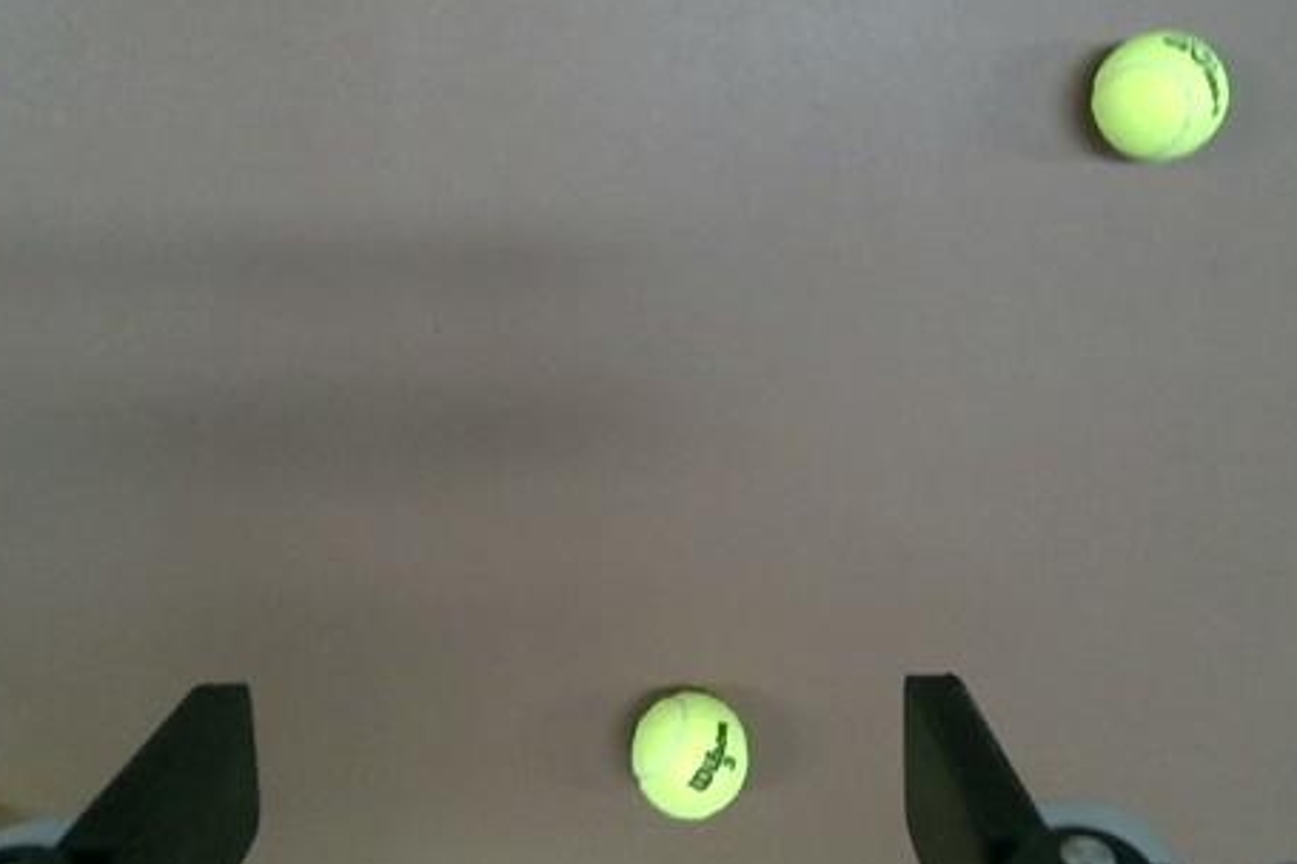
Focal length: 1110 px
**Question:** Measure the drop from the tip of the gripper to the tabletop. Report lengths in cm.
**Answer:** Approximately 46.7 cm.

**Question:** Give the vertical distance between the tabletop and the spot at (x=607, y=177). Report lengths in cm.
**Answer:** Approximately 0.0 cm.

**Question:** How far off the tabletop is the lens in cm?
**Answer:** Approximately 61.9 cm.

